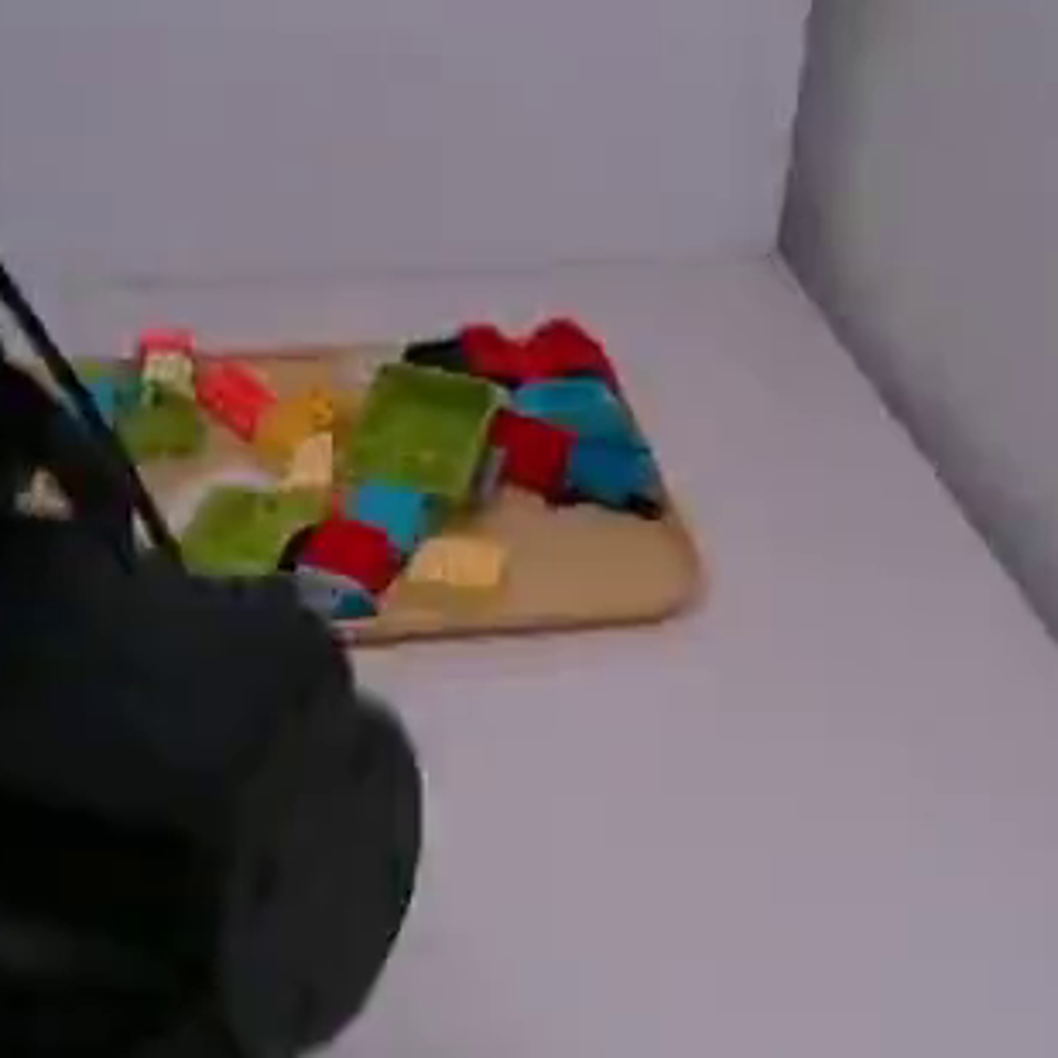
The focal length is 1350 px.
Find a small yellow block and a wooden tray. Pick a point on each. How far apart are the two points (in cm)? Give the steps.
Small yellow block: pixel (463, 566), depth ~ 61.4 cm
Wooden tray: pixel (590, 566), depth ~ 64.6 cm
Gap in the image plane ~ 6.0 cm
Depth gap = 64.6 - 61.4 = 3.2 cm
Distance = sqrt(gap in the image plane**2 + depth gap**2) = sqrt(6.0**2 + 3.2**2) = 6.8 cm
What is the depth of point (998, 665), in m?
0.60
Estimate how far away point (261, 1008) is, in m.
0.19
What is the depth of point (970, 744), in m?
0.56
